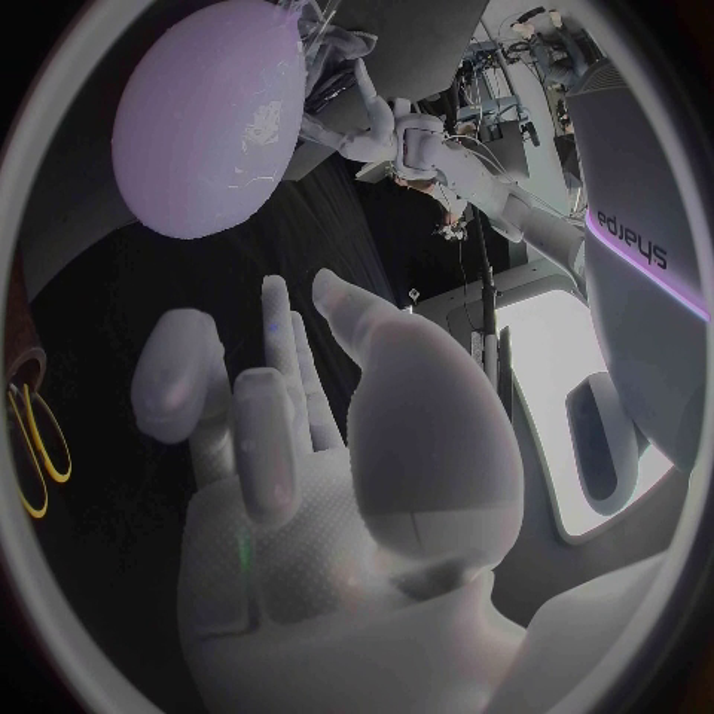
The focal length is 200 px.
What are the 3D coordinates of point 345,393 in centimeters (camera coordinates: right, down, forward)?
(-4.1, 19.7, 132.7)

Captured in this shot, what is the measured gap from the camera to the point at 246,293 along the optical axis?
2.479 feet

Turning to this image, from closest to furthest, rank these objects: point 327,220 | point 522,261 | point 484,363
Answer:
point 484,363 → point 327,220 → point 522,261

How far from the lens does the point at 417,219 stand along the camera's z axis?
2441 millimetres

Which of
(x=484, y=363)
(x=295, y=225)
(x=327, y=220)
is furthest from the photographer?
(x=327, y=220)

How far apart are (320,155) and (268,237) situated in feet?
1.608

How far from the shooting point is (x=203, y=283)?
0.581 metres

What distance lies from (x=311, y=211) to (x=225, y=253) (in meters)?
0.880

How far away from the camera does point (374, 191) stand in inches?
95.47

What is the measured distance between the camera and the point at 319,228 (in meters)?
1.397

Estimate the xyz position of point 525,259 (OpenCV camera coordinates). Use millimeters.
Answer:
(2539, -1138, 2132)

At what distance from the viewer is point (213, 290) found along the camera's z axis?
61.8 centimetres

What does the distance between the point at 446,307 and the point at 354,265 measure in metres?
1.492

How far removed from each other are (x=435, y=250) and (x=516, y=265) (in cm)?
129.1

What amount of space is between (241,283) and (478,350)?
921 mm

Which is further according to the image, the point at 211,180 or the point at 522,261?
the point at 522,261

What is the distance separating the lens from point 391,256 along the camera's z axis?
2797 millimetres

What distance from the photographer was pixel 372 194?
2448 mm

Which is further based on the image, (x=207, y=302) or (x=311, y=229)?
(x=311, y=229)

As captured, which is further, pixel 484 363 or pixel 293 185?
pixel 293 185

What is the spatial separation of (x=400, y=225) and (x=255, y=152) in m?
2.909

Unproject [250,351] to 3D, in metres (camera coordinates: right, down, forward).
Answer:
(-0.409, -0.016, 0.745)

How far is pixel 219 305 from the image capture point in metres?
0.637
